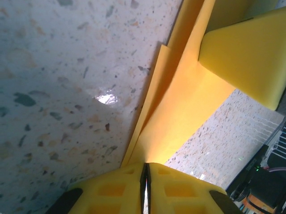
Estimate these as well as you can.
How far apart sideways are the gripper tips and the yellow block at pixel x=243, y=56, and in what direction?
38 millimetres to the right
